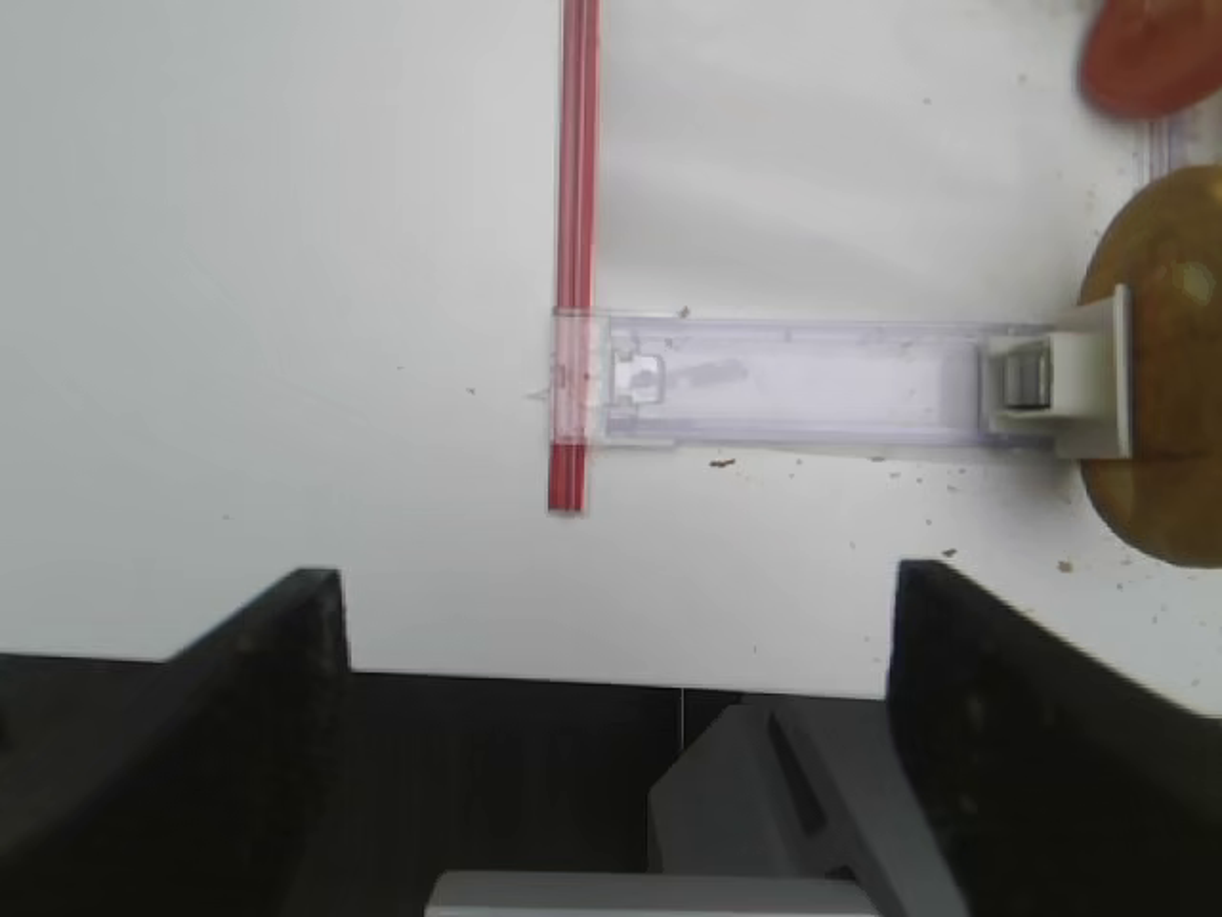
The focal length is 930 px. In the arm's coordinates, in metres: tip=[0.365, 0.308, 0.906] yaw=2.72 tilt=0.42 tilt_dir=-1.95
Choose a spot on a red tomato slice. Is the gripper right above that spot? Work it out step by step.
Red tomato slice: at (1152, 58)
Spot straight below the gripper: (621, 534)
Error right in the image ≈ 0.141 m
Error up in the image ≈ 0.127 m
Image right, in the arm's axes = (cos(yaw), sin(yaw)) = (cos(2.72), sin(2.72)) = (-0.912, 0.409)
Image up, in the arm's axes = (-sin(yaw), cos(yaw)) = (-0.409, -0.912)
Move = error right × image right + error up × image up = 0.141 × (-0.912, 0.409) + 0.127 × (-0.409, -0.912) = (-0.181, -0.058) m
Target = tip + move = (0.365, 0.308) + (-0.181, -0.058) = (0.184, 0.250) m
Distance to move = √((-0.181)² + (-0.058)²) = 0.190 m
Lined up (within 0.02 m)? 0.190 ≥ 0.02, so no
